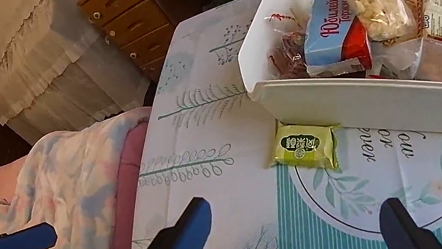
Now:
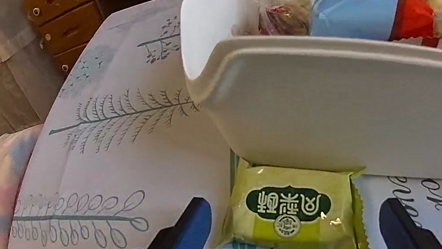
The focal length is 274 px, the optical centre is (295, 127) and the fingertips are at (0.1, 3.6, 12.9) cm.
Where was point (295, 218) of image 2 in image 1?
[303, 149]
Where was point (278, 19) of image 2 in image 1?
[291, 42]
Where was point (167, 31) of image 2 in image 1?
[228, 38]
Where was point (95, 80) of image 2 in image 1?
[184, 79]
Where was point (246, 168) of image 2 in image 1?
[282, 127]
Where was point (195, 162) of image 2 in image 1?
[257, 125]
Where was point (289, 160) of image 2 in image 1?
[302, 121]
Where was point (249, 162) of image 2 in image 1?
[283, 124]
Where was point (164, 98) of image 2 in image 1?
[234, 88]
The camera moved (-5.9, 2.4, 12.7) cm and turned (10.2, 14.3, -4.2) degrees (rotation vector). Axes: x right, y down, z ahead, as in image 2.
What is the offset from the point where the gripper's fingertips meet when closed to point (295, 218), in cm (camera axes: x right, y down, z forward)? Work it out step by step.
Same point in image 1: (303, 149)
Lens distortion: small
With the camera's turn undone = (303, 149) rotated by (-10.2, -14.3, 4.2) degrees = (229, 199)
Parallax in x = 229 - 295 = -66 px
Pixels from centre = 229 - 295 = -66 px
Depth = (focal length * move right - pixels from centre * move ahead) / parallax = (274 * (-5.9) - (-66) * 12.7) / (-66) = (-1616.6 - (-838.2)) / (-66) = -778.4 / (-66) = 11.8 cm
Right of the camera = (x - centre x) * depth / focal length = (295 - 295) * 11.8 / 274 = 0.0 cm
Down from the camera = (y - centre y) * depth / focal length = (218 - 127) * 11.8 / 274 = 3.9 cm
From the fingertips = (right, down, depth) - fingertips = (0.0, 3.9, 11.8) - (0.1, 3.6, 12.9) = (-0.1, 0.3, -1.1) cm
Between the fingers? yes
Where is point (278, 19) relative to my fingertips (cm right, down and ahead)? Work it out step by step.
Same point in image 1: (291, 42)
Lens distortion: small
With the camera's turn undone = (291, 42) rotated by (-10.2, -14.3, 4.2) degrees = (227, 89)
Parallax in y = 89 - 19 = 70 px
Pixels from centre = 89 - 127 = -38 px
Depth = (focal length * move down - pixels from centre * move ahead) / parallax = (274 * 2.4 - (-38) * 12.7) / 70 = (657.6 - (-482.6)) / 70 = 1140.2 / 70 = 16.3 cm
Right of the camera ~ -1.1 cm
Down from the camera ~ -6.8 cm
From the fingertips = (right, down, depth) - fingertips = (-1.1, -6.8, 16.3) - (0.1, 3.6, 12.9) = (-1.2, -10.4, 3.4) cm
Between the fingers? no
